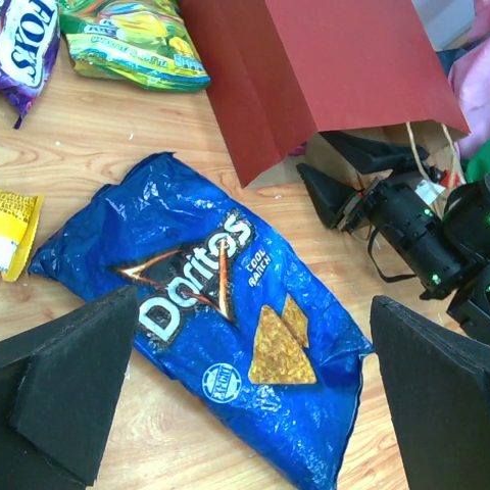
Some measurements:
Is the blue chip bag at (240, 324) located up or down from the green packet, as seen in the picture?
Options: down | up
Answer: down
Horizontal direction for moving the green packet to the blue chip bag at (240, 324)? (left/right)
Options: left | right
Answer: right
